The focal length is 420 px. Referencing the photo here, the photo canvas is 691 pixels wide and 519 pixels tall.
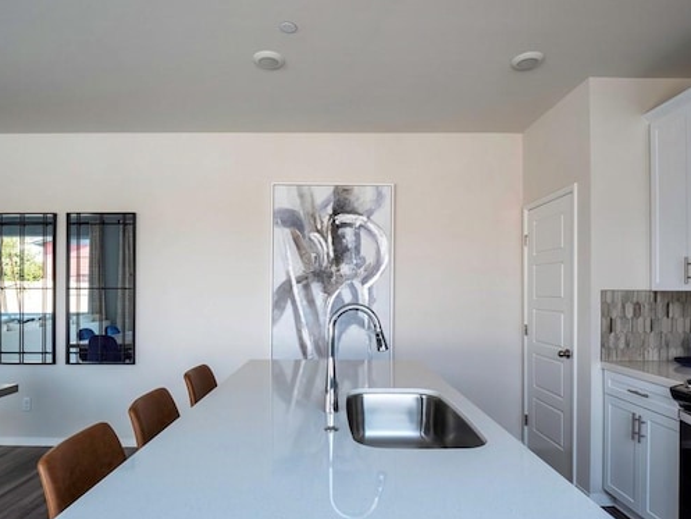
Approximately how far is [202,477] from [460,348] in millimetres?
3027

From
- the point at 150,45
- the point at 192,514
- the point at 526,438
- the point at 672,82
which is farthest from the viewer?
the point at 526,438

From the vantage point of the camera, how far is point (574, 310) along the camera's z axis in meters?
2.87

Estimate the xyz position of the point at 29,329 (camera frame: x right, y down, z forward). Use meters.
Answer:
(-2.75, 0.61, 3.53)

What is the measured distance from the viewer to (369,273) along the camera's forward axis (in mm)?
3614

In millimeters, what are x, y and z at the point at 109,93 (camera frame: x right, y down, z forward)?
(-1662, -1151, 2975)

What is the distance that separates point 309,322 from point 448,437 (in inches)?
83.3

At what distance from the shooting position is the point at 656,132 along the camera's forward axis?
107 inches

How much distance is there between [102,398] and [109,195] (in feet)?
5.81

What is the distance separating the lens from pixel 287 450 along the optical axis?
1076mm

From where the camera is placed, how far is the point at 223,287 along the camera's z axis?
362 centimetres

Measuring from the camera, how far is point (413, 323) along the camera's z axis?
143 inches

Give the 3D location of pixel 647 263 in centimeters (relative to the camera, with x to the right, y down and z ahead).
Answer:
(190, 4, 275)

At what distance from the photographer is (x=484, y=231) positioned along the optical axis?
3714mm

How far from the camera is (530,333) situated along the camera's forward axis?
137 inches

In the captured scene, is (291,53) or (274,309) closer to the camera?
(291,53)

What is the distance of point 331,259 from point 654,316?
7.50ft

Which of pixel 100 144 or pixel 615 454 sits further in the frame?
pixel 100 144

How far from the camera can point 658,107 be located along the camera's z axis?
8.82 ft

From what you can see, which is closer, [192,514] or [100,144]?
[192,514]

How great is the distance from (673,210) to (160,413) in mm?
2979

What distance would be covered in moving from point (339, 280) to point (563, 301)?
5.55 ft

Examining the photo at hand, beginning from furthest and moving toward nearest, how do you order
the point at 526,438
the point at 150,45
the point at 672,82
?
the point at 526,438 → the point at 672,82 → the point at 150,45
